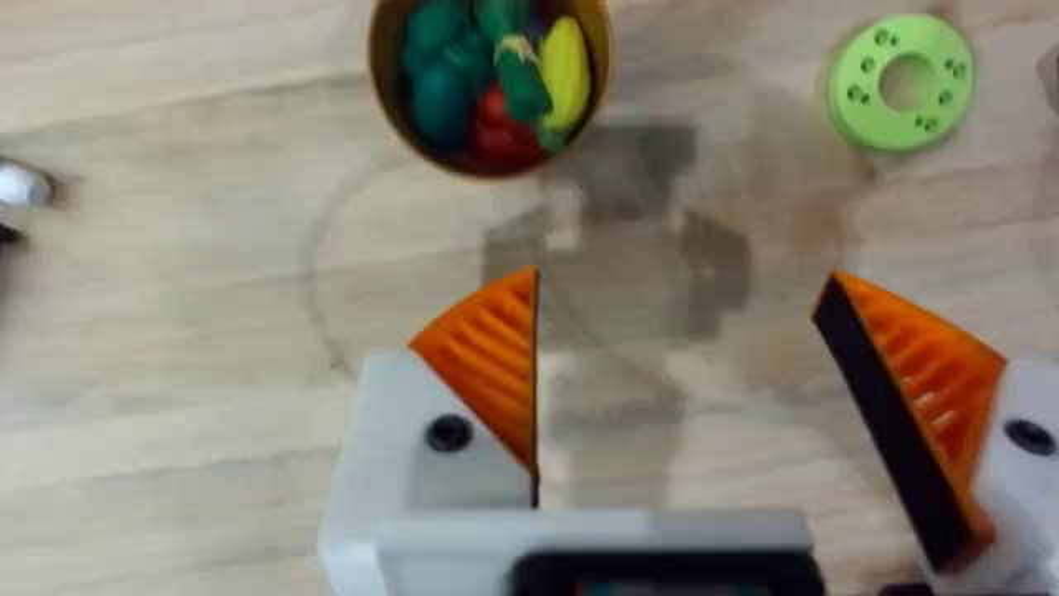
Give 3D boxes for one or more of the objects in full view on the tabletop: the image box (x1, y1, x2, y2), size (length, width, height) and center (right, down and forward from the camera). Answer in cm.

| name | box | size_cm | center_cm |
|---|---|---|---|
| green ring | [827, 15, 975, 152] | [9.7, 8.7, 3.0] | [26.0, -15.0, 43.5] |

